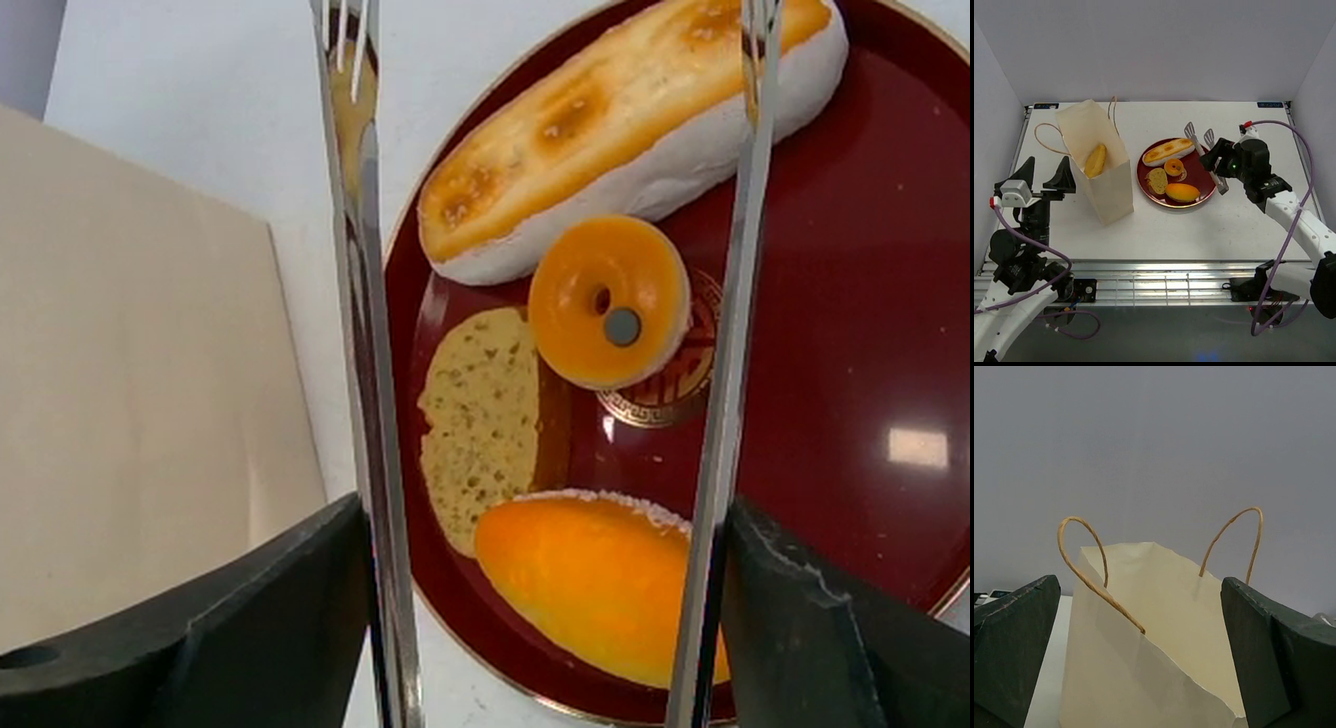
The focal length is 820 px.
Question: How much reach is still needed along the approach axis to get level with the donut at [610, 303]?
Answer: around 0.159 m

Question: Left or right of the gripper: the donut at [610, 303]?
Answer: right

